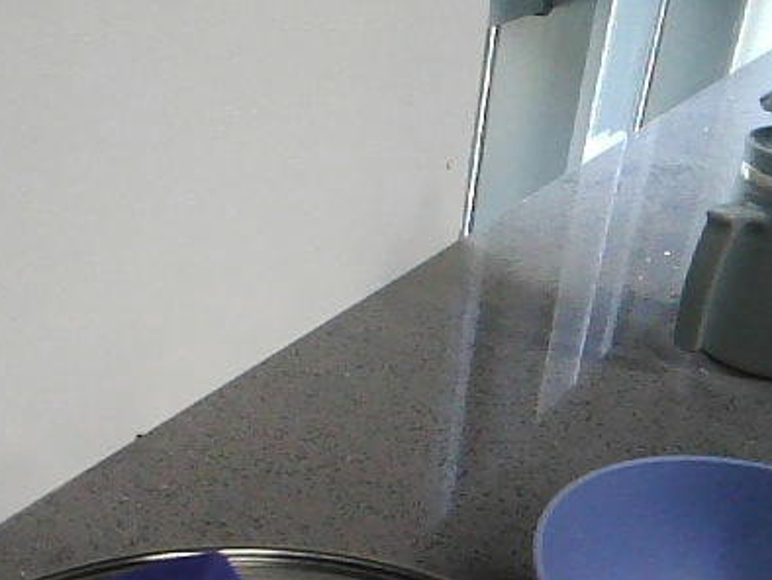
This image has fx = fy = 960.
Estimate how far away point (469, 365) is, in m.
0.565
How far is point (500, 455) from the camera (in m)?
0.486
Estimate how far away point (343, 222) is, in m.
0.590
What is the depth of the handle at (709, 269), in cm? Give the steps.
True span ≈ 8.0 cm
Opposite edges: (674, 335), (744, 204)
Span in the image = √((744 - 674)² + (335 - 204)²) = 149 px
Depth = focal length × true span / span in the image = 960 × 8.0 / 149 = 51.5 cm
